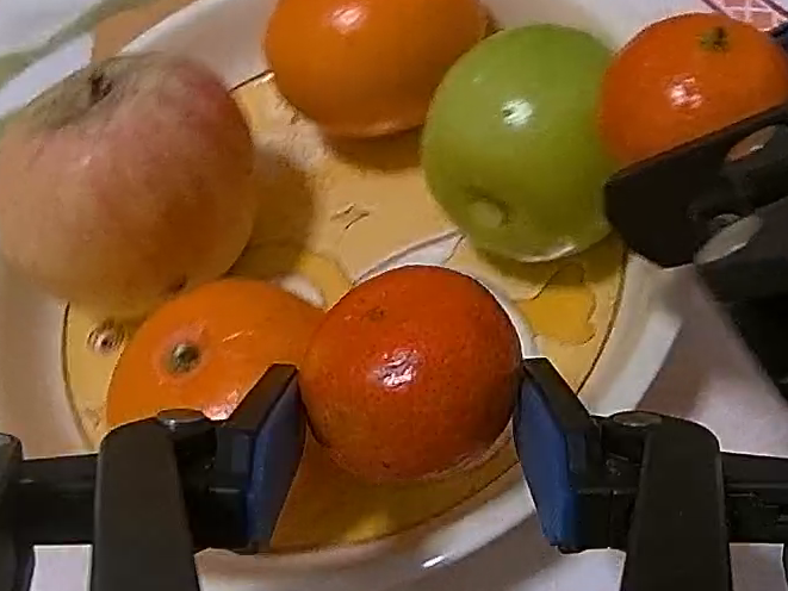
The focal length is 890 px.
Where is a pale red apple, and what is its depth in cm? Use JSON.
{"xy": [124, 175], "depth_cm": 19.6}
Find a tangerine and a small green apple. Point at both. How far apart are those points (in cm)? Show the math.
Tangerine: at (363, 36), depth ~ 22.6 cm
Small green apple: at (515, 159), depth ~ 19.0 cm
Offset across the image ~ 4.8 cm
Depth offset = 22.6 - 19.0 = 3.6 cm
Distance = sqrt(offset across the image**2 + depth offset**2) = sqrt(4.8**2 + 3.6**2) = 6.0 cm
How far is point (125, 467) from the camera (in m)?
0.092
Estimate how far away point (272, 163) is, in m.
0.265
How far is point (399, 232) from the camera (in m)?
0.237
